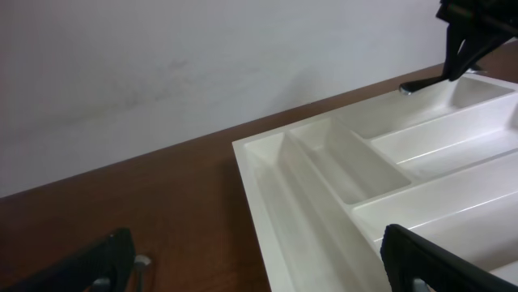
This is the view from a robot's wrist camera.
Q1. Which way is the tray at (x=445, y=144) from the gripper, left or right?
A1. right

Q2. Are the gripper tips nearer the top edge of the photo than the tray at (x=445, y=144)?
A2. no

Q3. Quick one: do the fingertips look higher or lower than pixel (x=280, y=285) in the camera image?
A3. higher

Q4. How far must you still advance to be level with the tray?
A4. roughly 27.1 cm

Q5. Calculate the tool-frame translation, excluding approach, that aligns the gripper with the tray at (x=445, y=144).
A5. 27.0 cm right; 9.2 cm down

